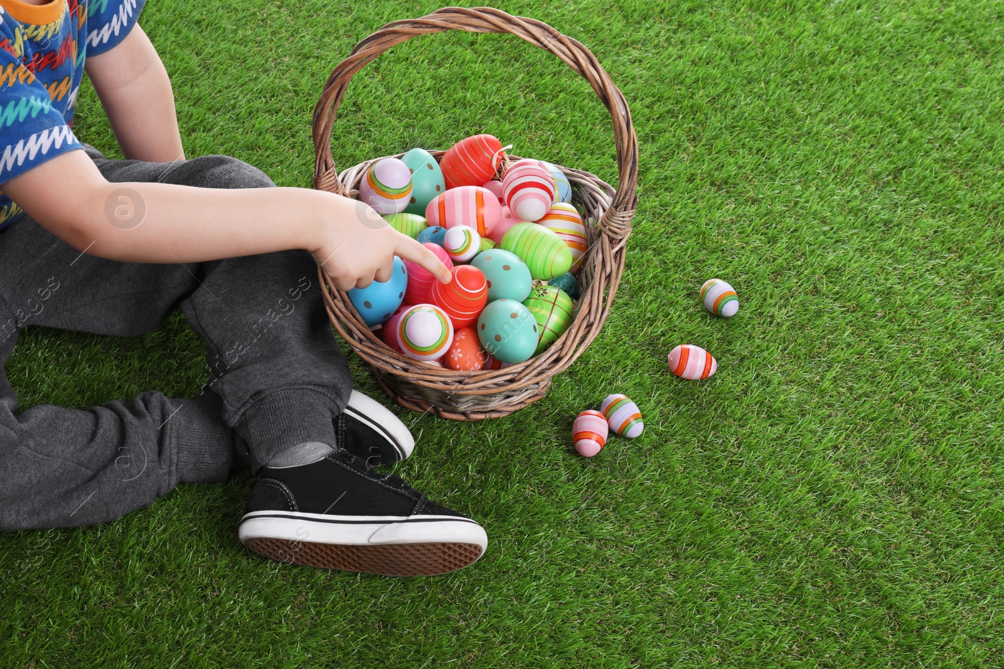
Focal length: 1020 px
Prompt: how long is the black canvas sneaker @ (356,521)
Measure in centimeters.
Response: 17.9 centimeters

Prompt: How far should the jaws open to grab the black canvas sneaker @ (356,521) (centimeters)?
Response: 7.9 centimeters

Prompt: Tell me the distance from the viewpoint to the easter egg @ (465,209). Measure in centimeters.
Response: 85.8 centimeters

